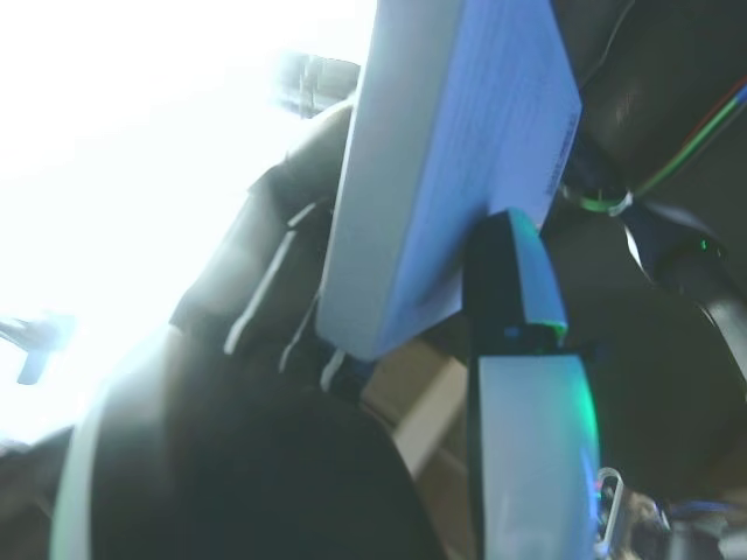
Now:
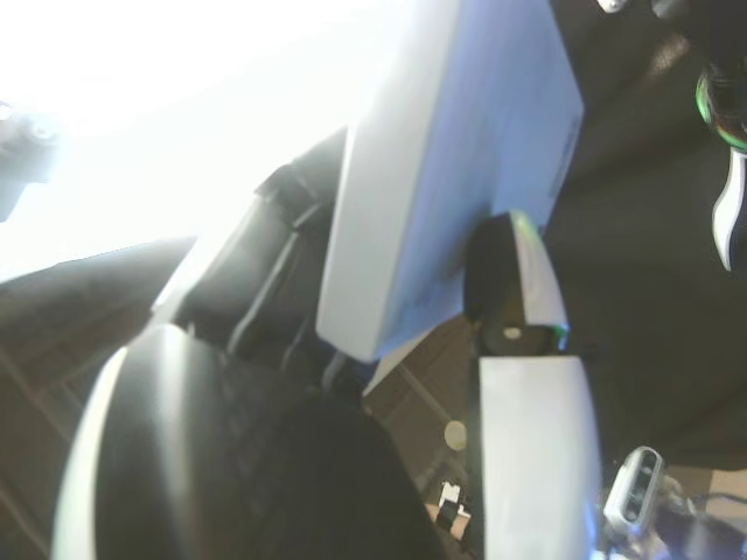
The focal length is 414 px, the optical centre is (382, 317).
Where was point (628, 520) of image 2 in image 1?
[596, 541]
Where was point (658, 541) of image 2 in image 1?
[633, 558]
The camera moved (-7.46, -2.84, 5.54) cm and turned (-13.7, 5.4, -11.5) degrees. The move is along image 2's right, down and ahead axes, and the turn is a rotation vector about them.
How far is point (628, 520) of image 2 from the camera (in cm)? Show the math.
In image 1: (596, 541)
Lens distortion: too large to triangulate
Depth by eye ≈ 27.4 cm
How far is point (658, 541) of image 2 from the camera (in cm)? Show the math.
In image 1: (633, 558)
Lens distortion: too large to triangulate
Depth by eye ≈ 28.1 cm
